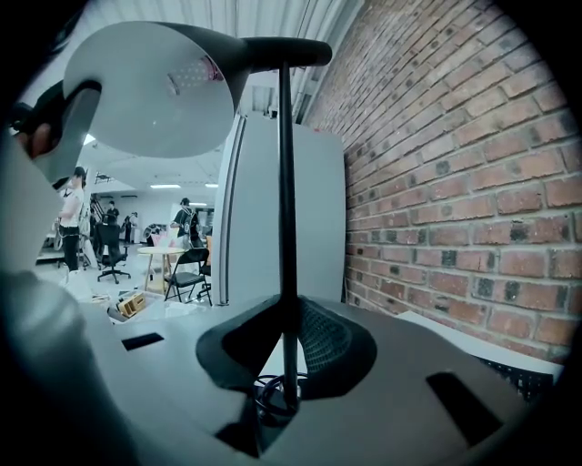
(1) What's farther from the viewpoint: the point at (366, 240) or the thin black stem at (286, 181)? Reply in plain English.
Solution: Looks like the point at (366, 240).
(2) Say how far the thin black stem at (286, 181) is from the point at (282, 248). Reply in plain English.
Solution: It comes to 51 mm.
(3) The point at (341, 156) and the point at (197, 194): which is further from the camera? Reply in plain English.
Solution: The point at (197, 194) is more distant.
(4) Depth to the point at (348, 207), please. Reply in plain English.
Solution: It's 664 mm away.
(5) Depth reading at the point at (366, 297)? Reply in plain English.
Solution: Roughly 489 mm.
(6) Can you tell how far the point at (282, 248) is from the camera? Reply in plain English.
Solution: The point at (282, 248) sits about 102 mm away.
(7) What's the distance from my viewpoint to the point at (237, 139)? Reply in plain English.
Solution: That's 495 mm.
